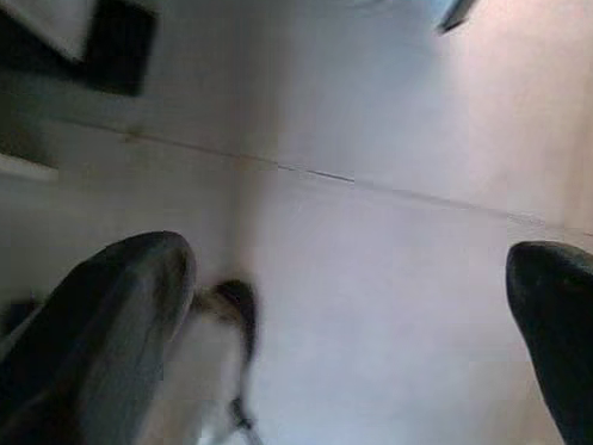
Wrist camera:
distance from camera to pixel (321, 397): 64.0cm
pixel (582, 119) z distance from camera: 62.4cm
range to pixel (278, 372): 64.2cm
sensor-to-pixel (430, 319) distance: 62.6cm
